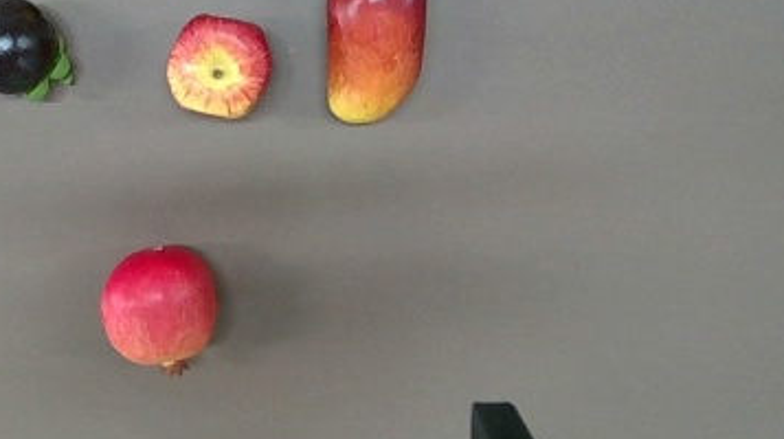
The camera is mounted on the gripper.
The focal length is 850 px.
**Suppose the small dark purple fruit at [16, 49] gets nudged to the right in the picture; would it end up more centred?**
yes

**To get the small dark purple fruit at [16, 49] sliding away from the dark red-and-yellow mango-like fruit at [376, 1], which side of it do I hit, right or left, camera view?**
right

